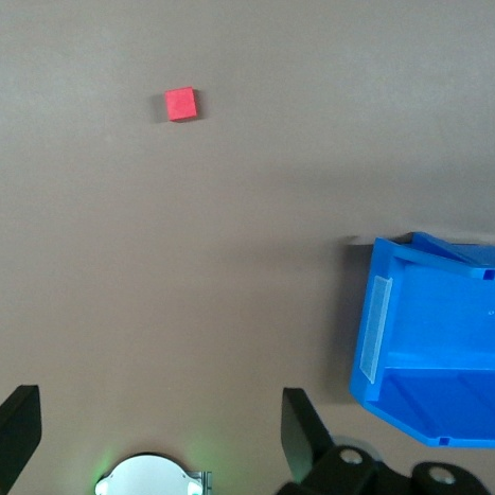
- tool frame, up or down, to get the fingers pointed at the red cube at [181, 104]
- Up
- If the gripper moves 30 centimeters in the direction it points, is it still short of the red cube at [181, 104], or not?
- Yes
